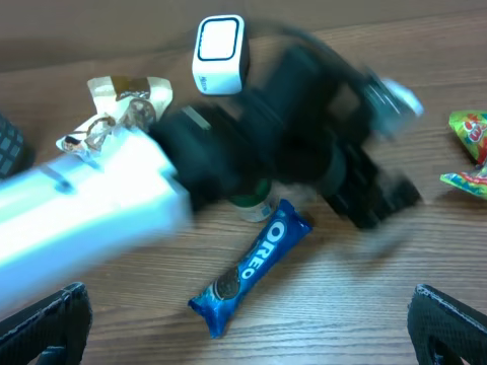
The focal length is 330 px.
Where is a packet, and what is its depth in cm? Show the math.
Location: (215, 303)
Edges: (205, 318), (299, 215)
Apparent span = √((299 − 205)² + (318 − 215)²) = 139 px
Actual span ≈ 17.9 cm
Depth = focal length × actual span / apparent span = 330 × 17.9 / 139 = 42.5 cm
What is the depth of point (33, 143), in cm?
68.7
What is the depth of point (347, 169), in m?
0.319
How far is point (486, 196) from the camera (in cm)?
38.8
